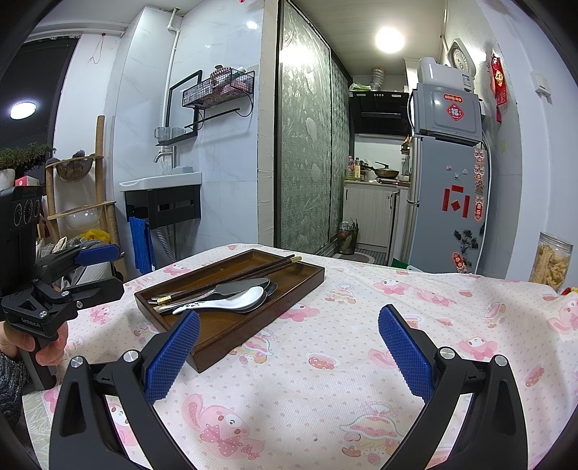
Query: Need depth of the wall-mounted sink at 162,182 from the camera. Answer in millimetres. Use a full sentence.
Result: In this image, the depth of the wall-mounted sink at 162,182 is roughly 929 mm.
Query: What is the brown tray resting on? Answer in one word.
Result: Tablecloth
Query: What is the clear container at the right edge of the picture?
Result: It is a clear jar with yellowish-tan contents.
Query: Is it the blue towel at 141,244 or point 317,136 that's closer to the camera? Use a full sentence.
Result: Checking the blue towel at 141,244 against point 317,136, the one with less depth is the blue towel at 141,244.
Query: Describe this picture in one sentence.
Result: A brown tray of utensils sits on a table with a pink-patterned white cloth in a home with a wall sink, a grey fridge and a kitchen area behind, while a hand holds a black gripper device at the left.
